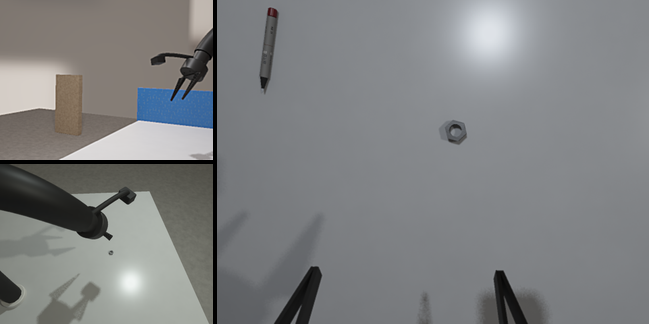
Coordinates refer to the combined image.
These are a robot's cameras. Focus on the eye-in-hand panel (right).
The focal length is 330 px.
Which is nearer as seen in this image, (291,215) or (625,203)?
(625,203)

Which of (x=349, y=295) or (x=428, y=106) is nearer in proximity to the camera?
(x=428, y=106)

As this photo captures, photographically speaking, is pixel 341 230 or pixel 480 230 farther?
pixel 341 230

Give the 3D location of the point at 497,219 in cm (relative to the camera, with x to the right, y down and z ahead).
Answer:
(6.6, 5.9, 33.6)

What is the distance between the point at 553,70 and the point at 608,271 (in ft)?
0.67

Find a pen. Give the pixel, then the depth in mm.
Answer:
(267, 46), 361 mm

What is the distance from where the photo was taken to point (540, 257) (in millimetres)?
331

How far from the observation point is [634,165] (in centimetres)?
30.8

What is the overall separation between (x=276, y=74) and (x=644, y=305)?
45.4cm

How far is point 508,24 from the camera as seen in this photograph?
32.0 cm

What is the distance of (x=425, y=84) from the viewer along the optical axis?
1.115 feet

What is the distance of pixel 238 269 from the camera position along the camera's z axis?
401 mm

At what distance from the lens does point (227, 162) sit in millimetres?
392

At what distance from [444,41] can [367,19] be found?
8.6 centimetres

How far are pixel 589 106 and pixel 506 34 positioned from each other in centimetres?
10.6

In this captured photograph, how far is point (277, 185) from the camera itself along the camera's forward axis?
0.38 meters

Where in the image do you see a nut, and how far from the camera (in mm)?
(448, 130), 329 mm

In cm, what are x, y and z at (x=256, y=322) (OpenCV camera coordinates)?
(-21.7, 19.8, 40.2)

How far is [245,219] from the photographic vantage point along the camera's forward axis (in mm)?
393
